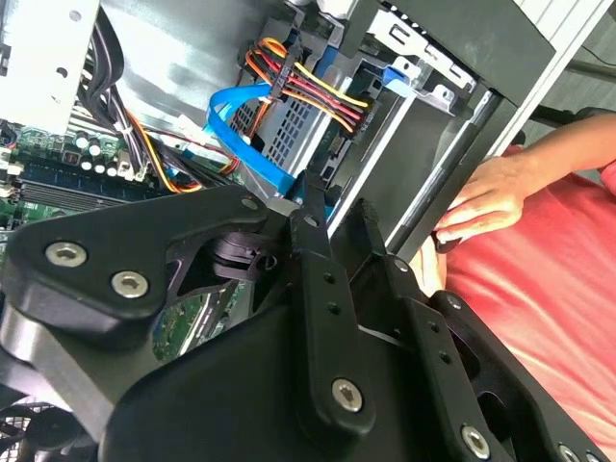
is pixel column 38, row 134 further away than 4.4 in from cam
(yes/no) Yes.
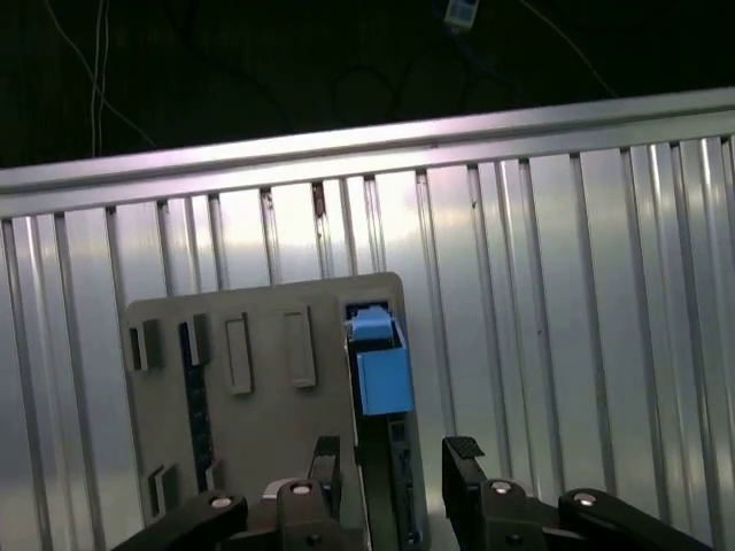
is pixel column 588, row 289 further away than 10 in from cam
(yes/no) Yes.
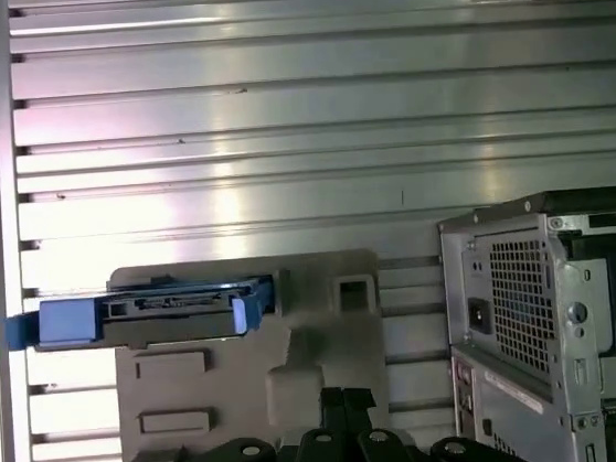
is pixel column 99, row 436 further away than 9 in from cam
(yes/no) Yes.
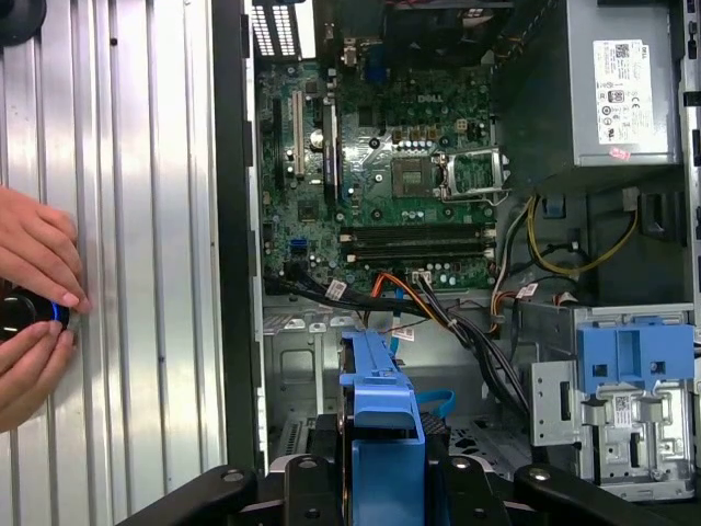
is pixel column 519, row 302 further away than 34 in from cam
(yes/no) No.
